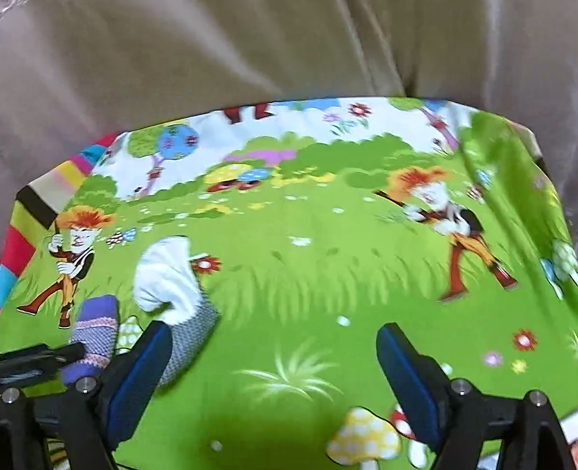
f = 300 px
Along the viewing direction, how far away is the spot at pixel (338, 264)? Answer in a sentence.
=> Relative to the camera, the spot at pixel (338, 264) sits at a depth of 34.7 centimeters.
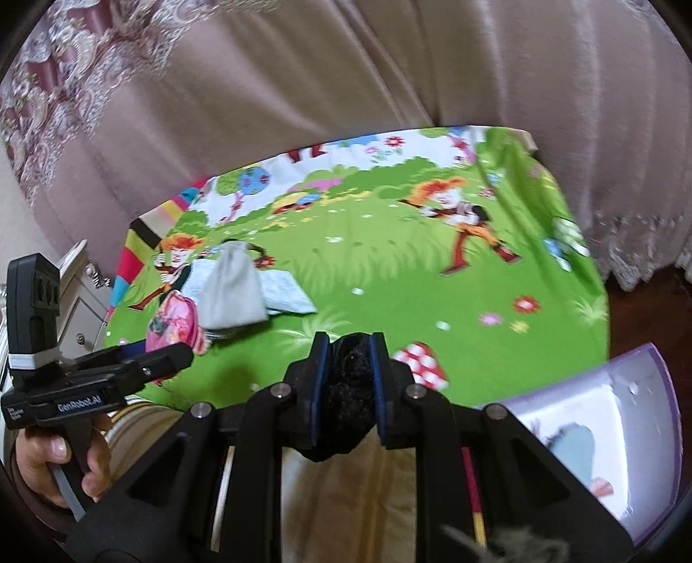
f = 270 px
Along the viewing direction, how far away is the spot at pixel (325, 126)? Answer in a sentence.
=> Relative to the camera, the spot at pixel (325, 126) sits at a depth of 59.6 centimeters.
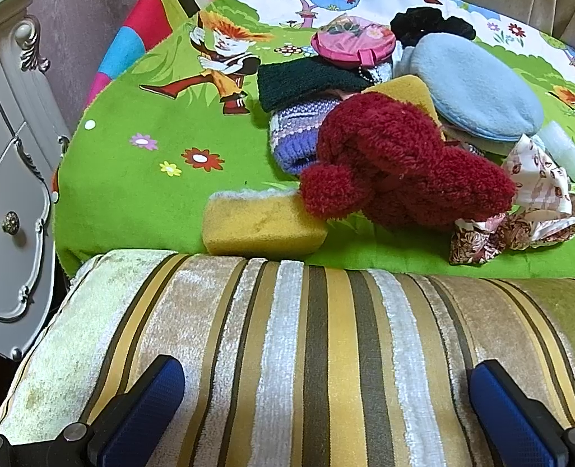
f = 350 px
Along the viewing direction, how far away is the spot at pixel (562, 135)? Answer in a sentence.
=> Relative to the camera, the spot at pixel (562, 135) sits at a depth of 25.7 centimeters.
